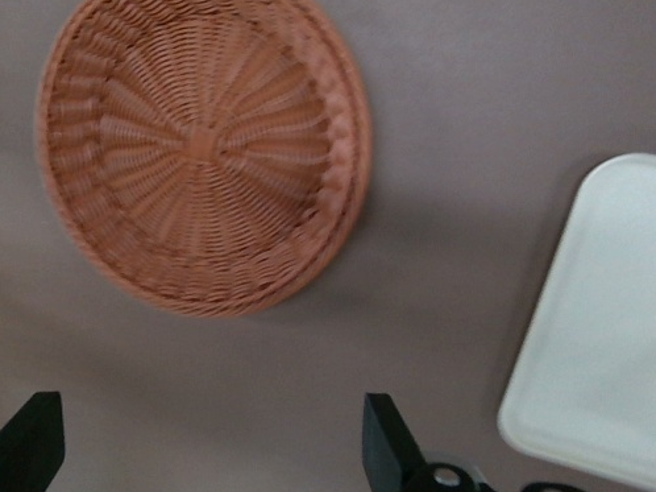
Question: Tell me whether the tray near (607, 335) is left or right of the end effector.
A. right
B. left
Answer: A

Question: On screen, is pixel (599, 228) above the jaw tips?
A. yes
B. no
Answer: A

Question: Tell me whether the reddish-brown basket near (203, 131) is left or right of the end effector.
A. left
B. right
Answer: A

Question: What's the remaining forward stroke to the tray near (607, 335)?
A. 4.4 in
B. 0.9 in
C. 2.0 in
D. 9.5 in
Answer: D

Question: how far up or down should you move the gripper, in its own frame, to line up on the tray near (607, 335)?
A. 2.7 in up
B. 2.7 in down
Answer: B

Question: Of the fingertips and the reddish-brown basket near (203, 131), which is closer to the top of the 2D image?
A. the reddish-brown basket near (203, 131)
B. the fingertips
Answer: A

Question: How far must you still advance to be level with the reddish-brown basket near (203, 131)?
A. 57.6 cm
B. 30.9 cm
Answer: B

